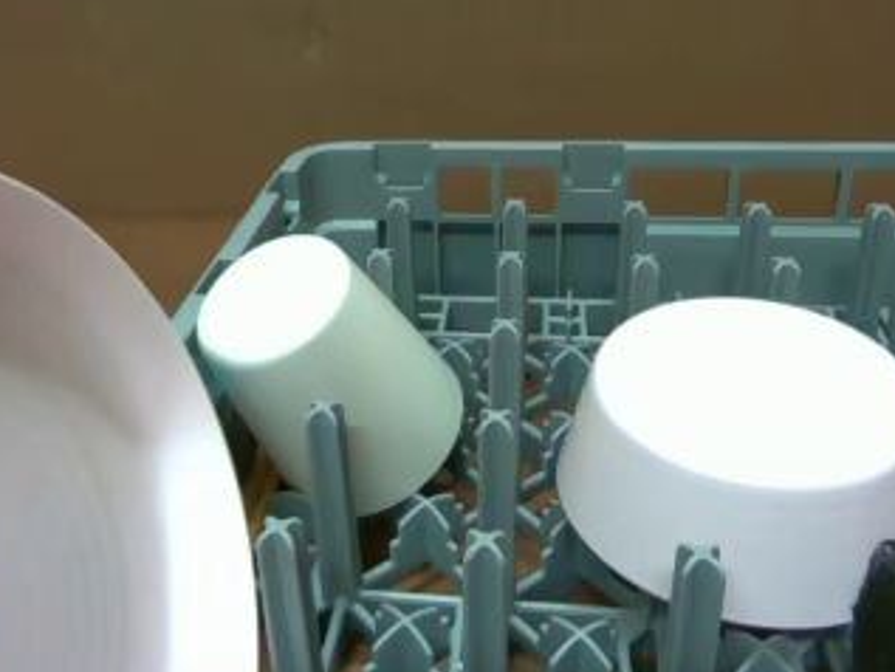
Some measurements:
<question>Does the cup come in narrower than 10 cm?</question>
<answer>Yes.</answer>
<question>If the robot picked up the bowl at (749, 441), which horizontal direction would it need to carry it to reach the cup?</question>
<answer>Left.</answer>
